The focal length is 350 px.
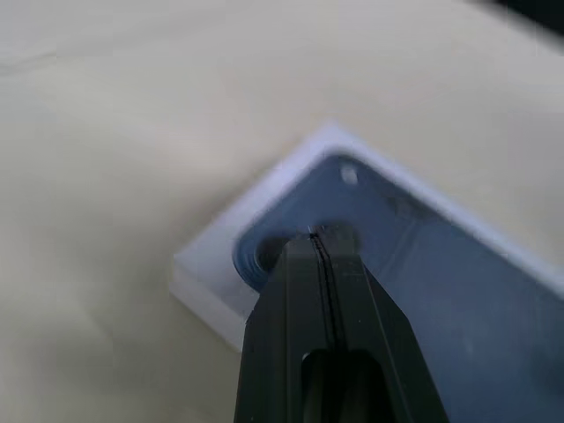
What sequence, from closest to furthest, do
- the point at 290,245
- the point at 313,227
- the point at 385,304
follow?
the point at 385,304, the point at 290,245, the point at 313,227

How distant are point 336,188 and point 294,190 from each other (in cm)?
1.6

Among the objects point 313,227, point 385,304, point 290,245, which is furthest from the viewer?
point 313,227

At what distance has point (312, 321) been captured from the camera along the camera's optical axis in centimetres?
6.2

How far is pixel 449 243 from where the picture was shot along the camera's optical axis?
0.127 meters

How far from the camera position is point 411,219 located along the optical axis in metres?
0.129

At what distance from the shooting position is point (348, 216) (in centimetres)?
12.4

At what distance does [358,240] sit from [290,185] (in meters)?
0.031

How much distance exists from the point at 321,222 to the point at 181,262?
0.048m

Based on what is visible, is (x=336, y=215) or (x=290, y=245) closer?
(x=290, y=245)

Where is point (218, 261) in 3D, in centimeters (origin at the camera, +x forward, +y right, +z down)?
(10.8, -2.0, 1.5)

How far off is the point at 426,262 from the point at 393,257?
1.2 cm

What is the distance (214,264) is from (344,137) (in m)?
0.078

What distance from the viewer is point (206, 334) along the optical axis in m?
0.106

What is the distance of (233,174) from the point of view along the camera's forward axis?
142 millimetres

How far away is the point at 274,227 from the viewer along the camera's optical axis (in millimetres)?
116

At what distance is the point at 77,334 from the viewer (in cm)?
10.2

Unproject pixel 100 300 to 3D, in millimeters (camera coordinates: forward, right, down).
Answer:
(108, -58, 28)

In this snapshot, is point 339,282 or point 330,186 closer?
point 339,282

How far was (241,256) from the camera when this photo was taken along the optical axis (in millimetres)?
110

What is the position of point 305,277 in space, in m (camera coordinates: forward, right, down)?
(0.071, 0.005, 0.013)

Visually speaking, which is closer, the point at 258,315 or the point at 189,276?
the point at 258,315

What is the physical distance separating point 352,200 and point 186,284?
6.5 centimetres
